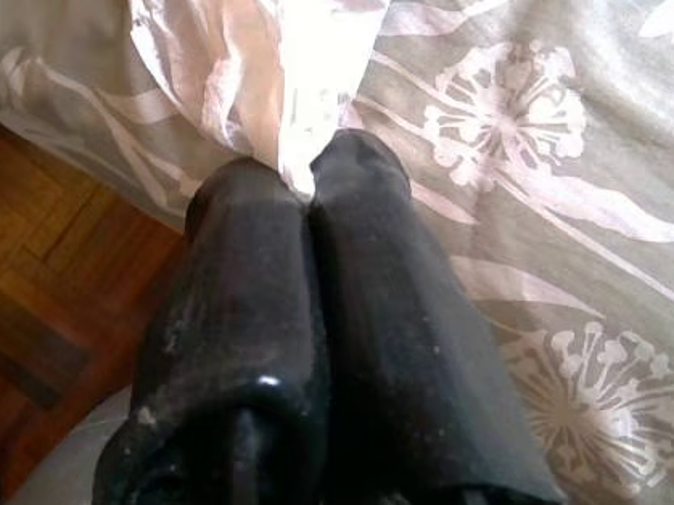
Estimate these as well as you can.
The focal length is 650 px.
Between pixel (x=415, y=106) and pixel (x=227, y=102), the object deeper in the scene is pixel (x=415, y=106).
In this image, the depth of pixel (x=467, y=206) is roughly 9.6 inches.
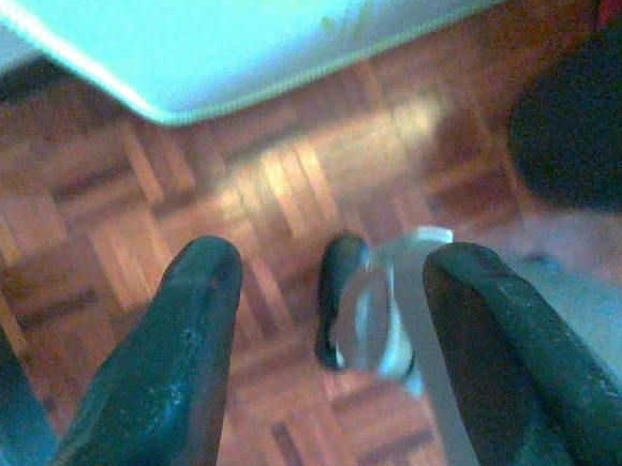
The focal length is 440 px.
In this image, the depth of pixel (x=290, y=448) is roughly 25.2 inches.
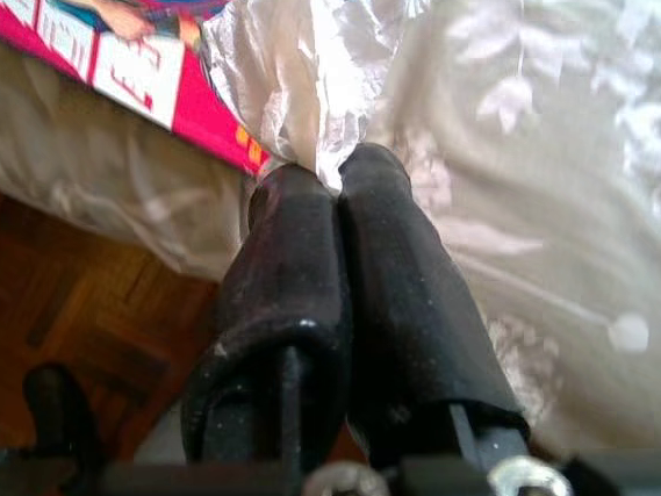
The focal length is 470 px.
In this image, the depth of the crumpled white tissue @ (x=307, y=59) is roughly 3.0 inches.
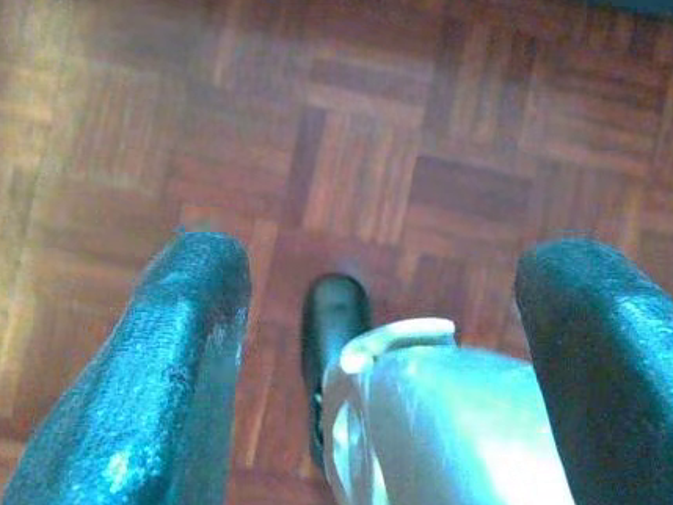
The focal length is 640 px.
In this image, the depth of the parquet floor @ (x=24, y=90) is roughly 25.3 inches.
